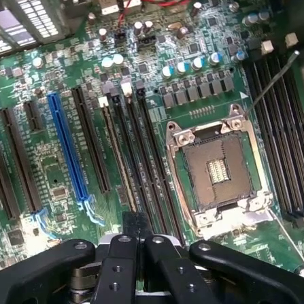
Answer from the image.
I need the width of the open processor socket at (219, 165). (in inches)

3.0 inches

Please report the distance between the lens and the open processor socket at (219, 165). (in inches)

8.8 inches

